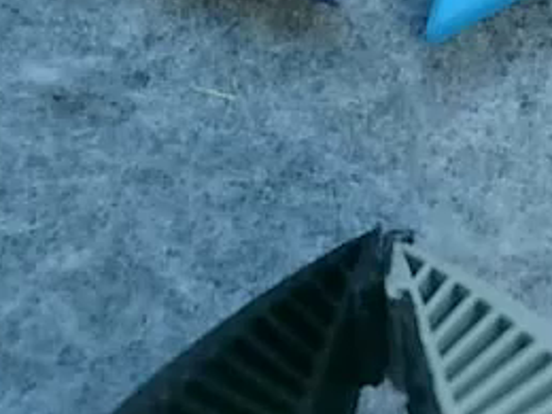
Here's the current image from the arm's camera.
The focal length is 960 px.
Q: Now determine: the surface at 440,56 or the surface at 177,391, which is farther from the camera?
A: surface at 440,56
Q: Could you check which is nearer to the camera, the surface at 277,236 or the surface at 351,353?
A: surface at 351,353
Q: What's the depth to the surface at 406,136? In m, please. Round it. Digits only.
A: 0.13
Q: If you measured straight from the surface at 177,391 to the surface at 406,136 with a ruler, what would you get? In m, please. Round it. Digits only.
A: 0.05
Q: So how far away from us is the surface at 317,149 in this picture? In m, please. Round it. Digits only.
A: 0.14
